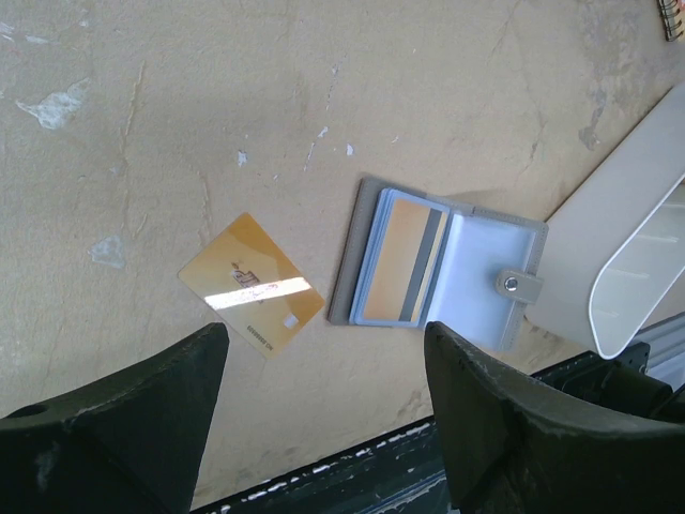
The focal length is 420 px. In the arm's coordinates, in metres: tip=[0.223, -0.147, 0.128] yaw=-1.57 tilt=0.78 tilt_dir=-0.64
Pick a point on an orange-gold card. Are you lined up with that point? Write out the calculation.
Orange-gold card: at (243, 277)
Spot straight below the gripper: (232, 263)
Error right in the image ≈ 0.006 m
Error up in the image ≈ -0.010 m
Image right, in the arm's axes = (cos(yaw), sin(yaw)) = (cos(-1.57), sin(-1.57)) = (0.001, -1.000)
Image up, in the arm's axes = (-sin(yaw), cos(yaw)) = (1.000, 0.001)
Move = error right · image right + error up · image up = 0.006 · (0.001, -1.000) + (-0.010) · (1.000, 0.001) = (-0.010, -0.006) m
Goal = tip + move = (0.223, -0.147) + (-0.010, -0.006) = (0.213, -0.153) m
Length of the move = √((-0.010)² + (-0.006)²) = 0.012 m
Lined up (within 0.02 m)? 0.012 < 0.02, so yes
